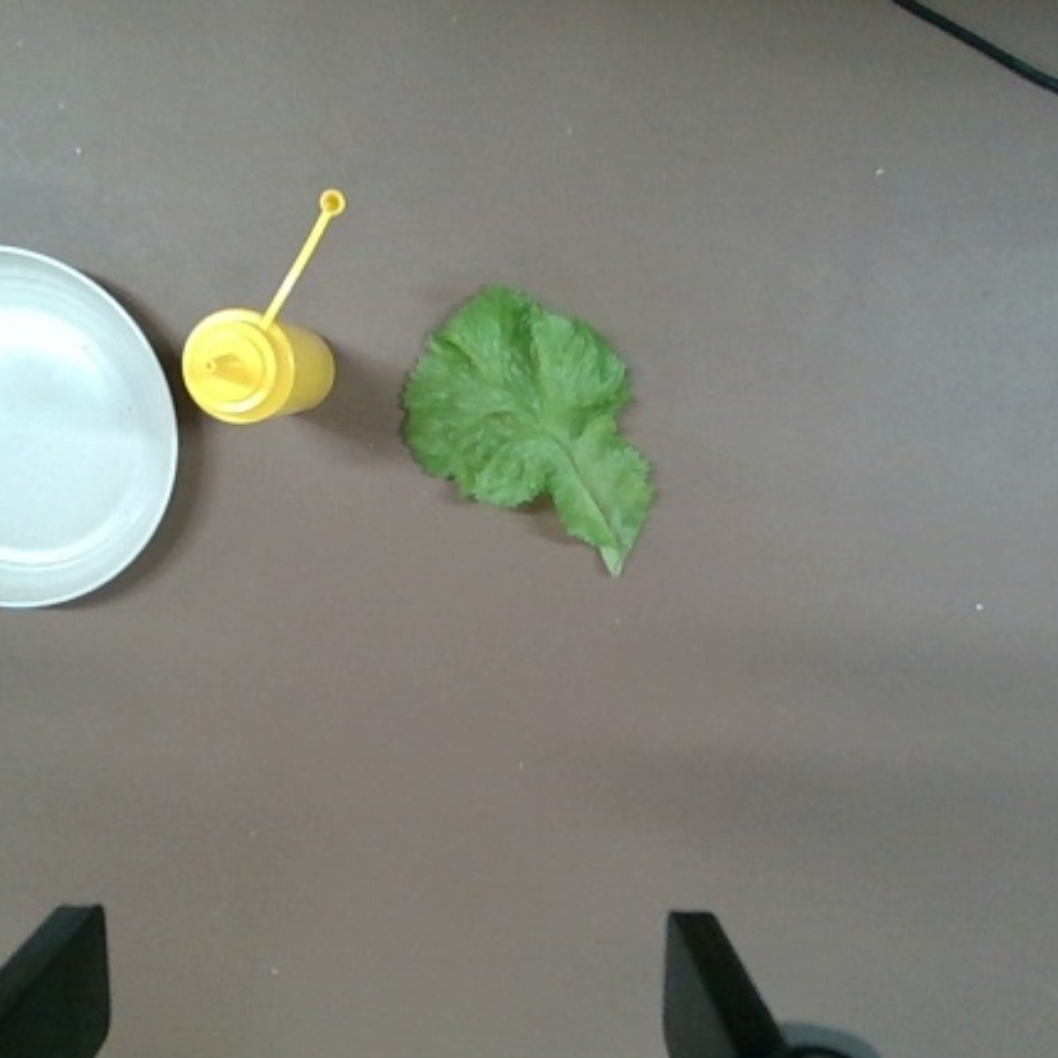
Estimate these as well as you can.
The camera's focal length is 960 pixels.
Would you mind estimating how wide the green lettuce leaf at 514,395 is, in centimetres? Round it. I'd put it at 14 centimetres.
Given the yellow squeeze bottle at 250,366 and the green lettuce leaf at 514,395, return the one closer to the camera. The yellow squeeze bottle is closest.
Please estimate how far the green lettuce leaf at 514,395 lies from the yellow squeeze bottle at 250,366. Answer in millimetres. It's about 176 millimetres.
